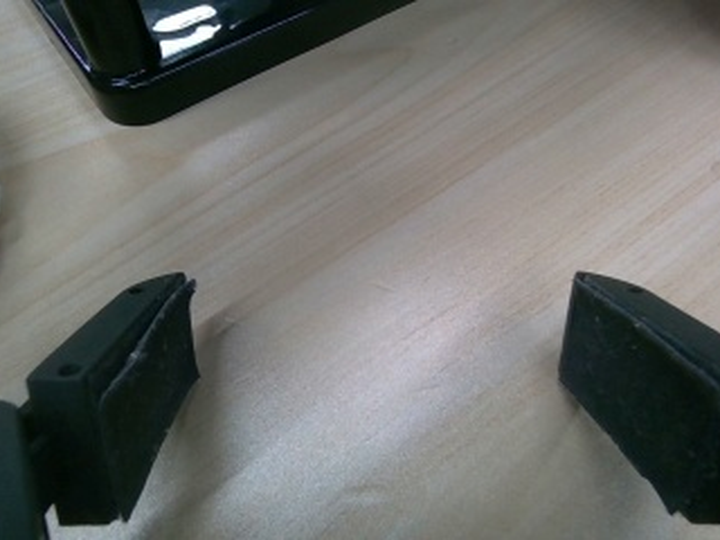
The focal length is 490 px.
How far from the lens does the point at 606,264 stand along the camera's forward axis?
120mm

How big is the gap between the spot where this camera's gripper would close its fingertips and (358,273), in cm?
0.8

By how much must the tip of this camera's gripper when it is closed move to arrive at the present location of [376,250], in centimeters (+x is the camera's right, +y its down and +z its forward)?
(0.1, -1.2, 0.5)

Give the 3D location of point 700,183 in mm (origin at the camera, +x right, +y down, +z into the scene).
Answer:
(90, -23, 134)

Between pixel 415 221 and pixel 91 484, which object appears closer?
pixel 91 484

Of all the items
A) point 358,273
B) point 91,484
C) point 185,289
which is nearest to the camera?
point 91,484

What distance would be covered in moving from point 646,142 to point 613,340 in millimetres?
88

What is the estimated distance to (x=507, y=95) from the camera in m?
0.15

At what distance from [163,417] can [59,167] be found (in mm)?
86

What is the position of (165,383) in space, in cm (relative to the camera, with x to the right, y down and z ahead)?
(-3.1, 1.8, 7.6)

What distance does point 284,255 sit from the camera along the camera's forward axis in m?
0.12

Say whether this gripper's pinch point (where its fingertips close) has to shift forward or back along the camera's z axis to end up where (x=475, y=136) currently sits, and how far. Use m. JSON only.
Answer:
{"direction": "forward", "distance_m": 0.024}

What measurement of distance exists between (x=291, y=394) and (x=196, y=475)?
0.93 inches

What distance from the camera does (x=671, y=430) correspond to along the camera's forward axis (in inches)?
2.64

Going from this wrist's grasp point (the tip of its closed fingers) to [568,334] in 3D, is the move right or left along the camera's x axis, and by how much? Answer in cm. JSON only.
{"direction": "right", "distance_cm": 3.5}

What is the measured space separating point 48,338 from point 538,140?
0.13 metres

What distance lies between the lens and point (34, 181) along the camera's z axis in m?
0.12

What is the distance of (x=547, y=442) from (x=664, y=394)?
3.7cm

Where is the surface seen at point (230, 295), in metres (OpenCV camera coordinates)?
(-0.030, 0.006, 0.111)

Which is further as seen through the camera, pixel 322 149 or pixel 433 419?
pixel 322 149

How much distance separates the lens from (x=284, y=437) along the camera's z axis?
9.7 cm

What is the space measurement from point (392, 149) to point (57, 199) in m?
0.09

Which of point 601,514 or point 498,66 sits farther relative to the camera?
point 498,66

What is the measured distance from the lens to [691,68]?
15.7 centimetres

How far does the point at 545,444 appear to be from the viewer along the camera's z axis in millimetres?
99

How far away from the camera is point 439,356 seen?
0.350 feet

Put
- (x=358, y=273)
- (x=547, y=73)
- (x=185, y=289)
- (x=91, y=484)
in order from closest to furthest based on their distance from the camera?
(x=91, y=484) < (x=185, y=289) < (x=358, y=273) < (x=547, y=73)
